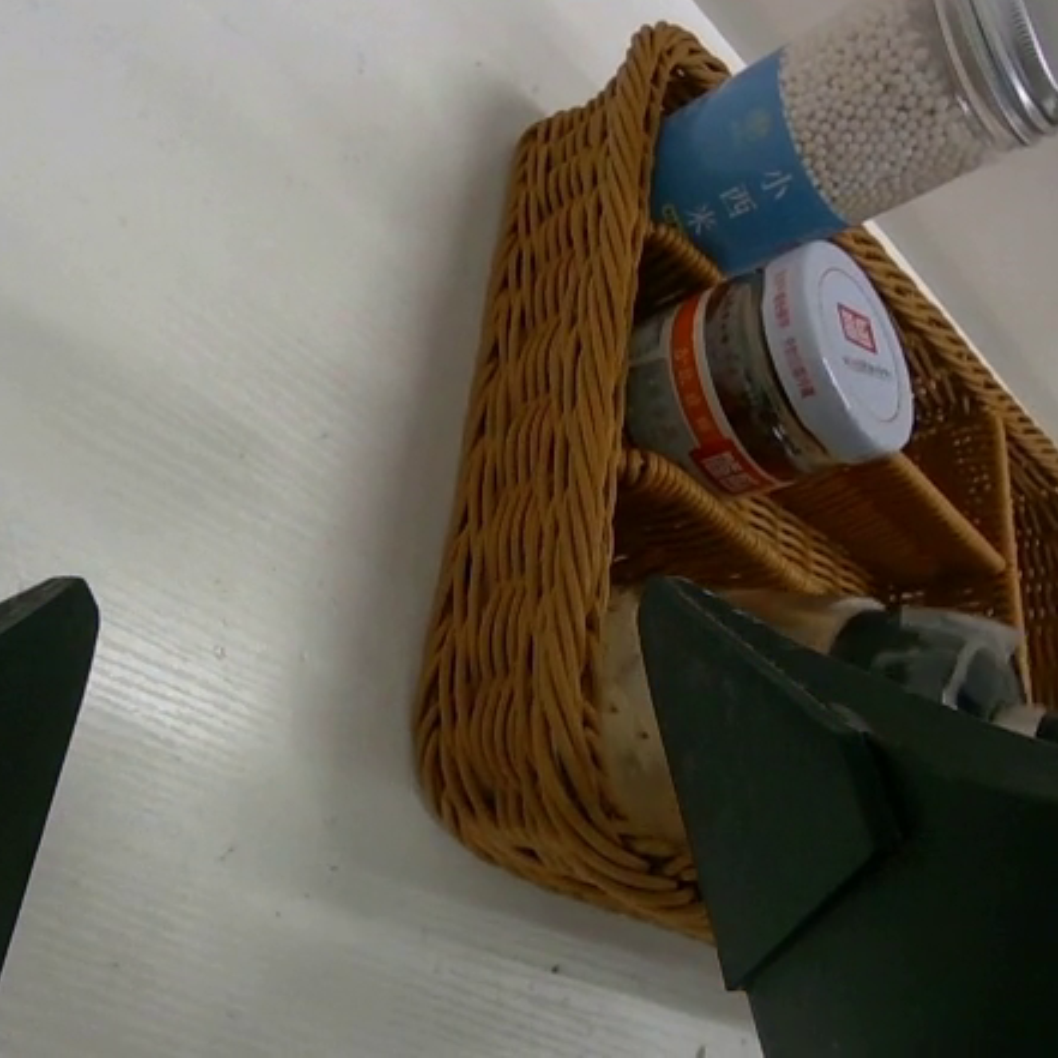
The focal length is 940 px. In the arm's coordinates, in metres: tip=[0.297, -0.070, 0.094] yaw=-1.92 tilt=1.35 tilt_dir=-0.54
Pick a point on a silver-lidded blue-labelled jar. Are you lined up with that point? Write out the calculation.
Silver-lidded blue-labelled jar: pixel (941, 75)
Where the gripper would land if it went straight down: (133, 679)
Gap right in the picture ≈ 0.137 m
Gap up in the picture ≈ 0.152 m
Picture right, in the arm's axes = (cos(yaw), sin(yaw)) = (cos(-1.92), sin(-1.92)) = (-0.342, -0.940)
Picture up, in the arm's axes = (-sin(yaw), cos(yaw)) = (0.940, -0.342)
Move = gap right × picture right + gap up × picture up = 0.137 × (-0.342, -0.940) + 0.152 × (0.940, -0.342) = (0.096, -0.181) m
New position = tip + move = (0.297, -0.070) + (0.096, -0.181) = (0.393, -0.251) m
Distance to move = √(0.096² + (-0.181)²) = 0.205 m
Lined up (within 0.02 m)? 0.205 ≥ 0.02, so no
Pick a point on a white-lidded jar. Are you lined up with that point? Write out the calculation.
White-lidded jar: pixel (771, 380)
Where the gripper would land if it went straight down: (133, 679)
Gap right in the picture ≈ 0.122 m
Gap up in the picture ≈ 0.079 m
Picture right, in the arm's axes = (cos(yaw), sin(yaw)) = (cos(-1.92), sin(-1.92)) = (-0.342, -0.940)
Picture up, in the arm's axes = (-sin(yaw), cos(yaw)) = (0.940, -0.342)
Move = gap right × picture right + gap up × picture up = 0.122 × (-0.342, -0.940) + 0.079 × (0.940, -0.342) = (0.033, -0.142) m
New position = tip + move = (0.297, -0.070) + (0.033, -0.142) = (0.330, -0.212) m
Distance to move = √(0.033² + (-0.142)²) = 0.146 m
Lined up (within 0.02 m)? 0.146 ≥ 0.02, so no
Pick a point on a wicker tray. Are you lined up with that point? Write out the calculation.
Wicker tray: pixel (977, 519)
Where the gripper would land if it went straight down: (133, 679)
Gap right in the picture ≈ 0.372 m
Gap up in the picture ≈ 0.111 m
Picture right, in the arm's axes = (cos(yaw), sin(yaw)) = (cos(-1.92), sin(-1.92)) = (-0.342, -0.940)
Picture up, in the arm's axes = (-sin(yaw), cos(yaw)) = (0.940, -0.342)
Move = gap right × picture right + gap up × picture up = 0.372 × (-0.342, -0.940) + 0.111 × (0.940, -0.342) = (-0.023, -0.388) m
New position = tip + move = (0.297, -0.070) + (-0.023, -0.388) = (0.274, -0.458) m
Distance to move = √((-0.023)² + (-0.388)²) = 0.389 m
Lined up (within 0.02 m)? 0.389 ≥ 0.02, so no
